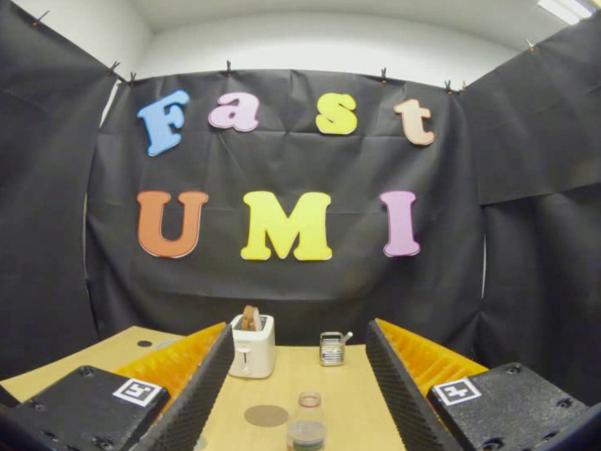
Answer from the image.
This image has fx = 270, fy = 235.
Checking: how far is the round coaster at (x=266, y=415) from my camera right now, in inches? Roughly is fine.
18

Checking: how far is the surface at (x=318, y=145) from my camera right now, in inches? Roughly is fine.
44

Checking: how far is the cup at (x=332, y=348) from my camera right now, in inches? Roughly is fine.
29

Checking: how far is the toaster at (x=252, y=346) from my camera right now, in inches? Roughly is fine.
24

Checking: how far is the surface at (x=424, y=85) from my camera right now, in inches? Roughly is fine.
48

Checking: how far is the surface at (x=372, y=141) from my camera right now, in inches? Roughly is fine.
44

